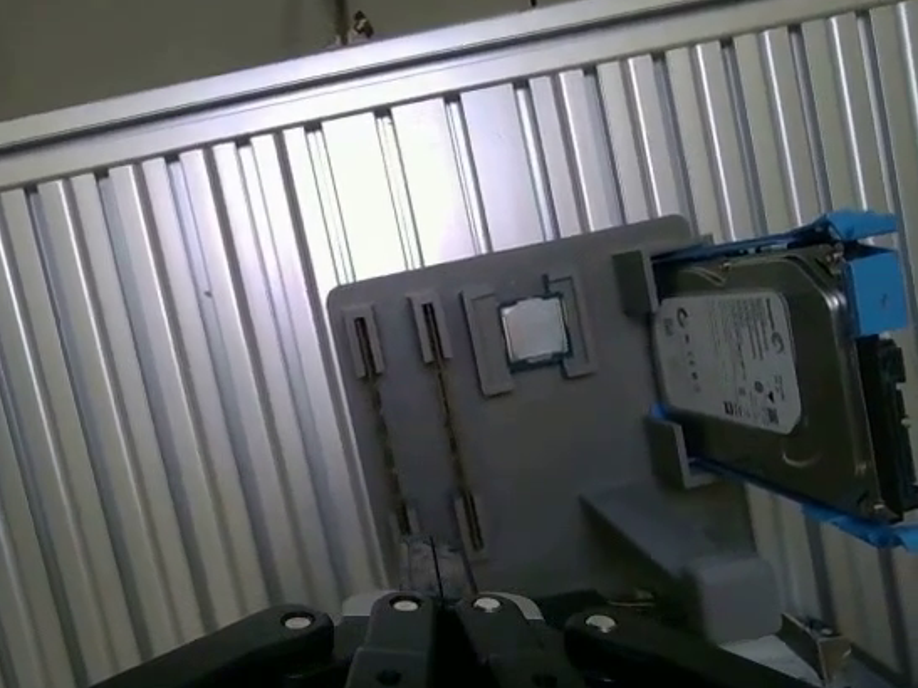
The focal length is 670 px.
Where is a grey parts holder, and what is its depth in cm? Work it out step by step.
Pixel: (507, 443)
Edge pixels: (372, 501), (674, 432)
Size in the image = sqrt((674 - 372)**2 + (501 - 432)**2) = 310 px
Actual size ~ 16.6 cm
Depth = focal length * actual size / size in the image = 670 * 16.6 / 310 = 35.9 cm
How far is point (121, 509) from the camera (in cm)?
37.2
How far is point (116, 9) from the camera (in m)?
1.08
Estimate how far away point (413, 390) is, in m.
0.37
